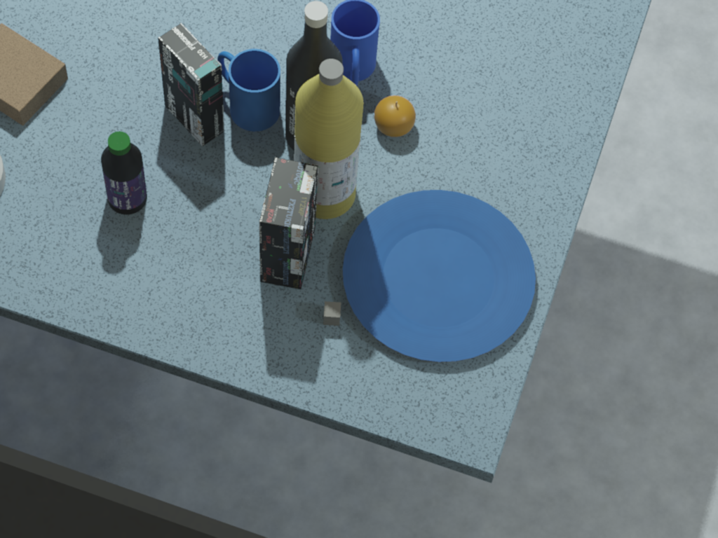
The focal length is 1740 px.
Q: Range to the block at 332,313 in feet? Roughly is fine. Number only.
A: 8
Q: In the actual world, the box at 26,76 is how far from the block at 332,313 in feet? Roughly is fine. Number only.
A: 2
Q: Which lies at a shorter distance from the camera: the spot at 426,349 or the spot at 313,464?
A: spot at 426,349
